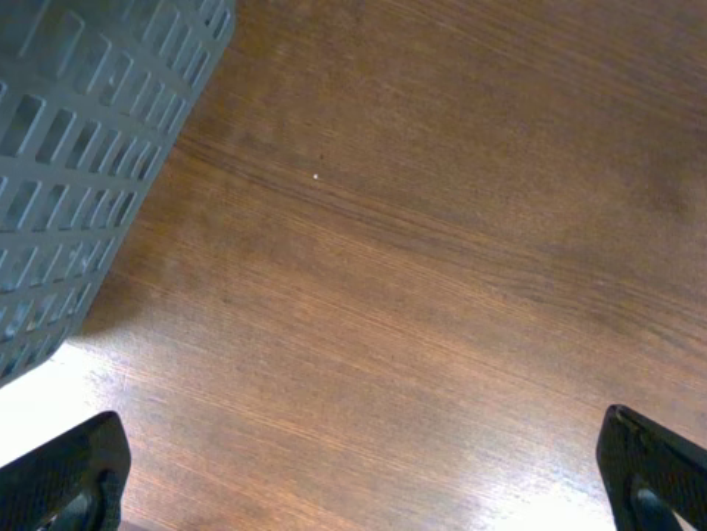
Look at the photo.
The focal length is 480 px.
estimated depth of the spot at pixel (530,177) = 37.0 centimetres
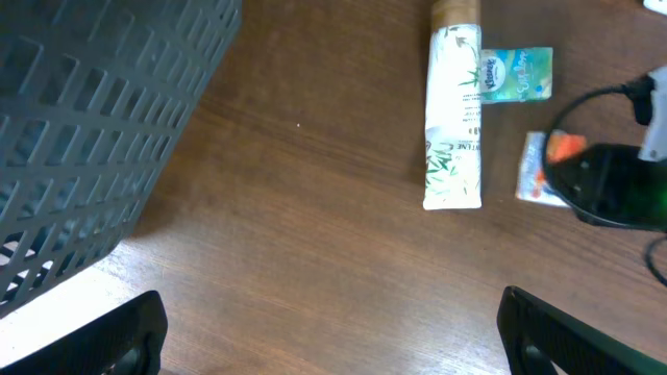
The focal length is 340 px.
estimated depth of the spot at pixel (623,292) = 38.2 centimetres
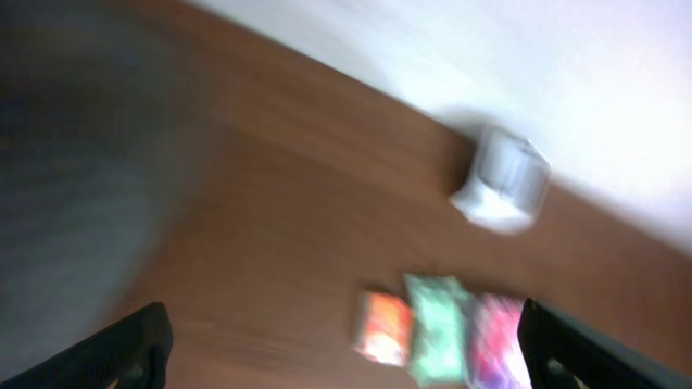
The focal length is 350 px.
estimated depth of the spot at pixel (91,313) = 36.9 centimetres
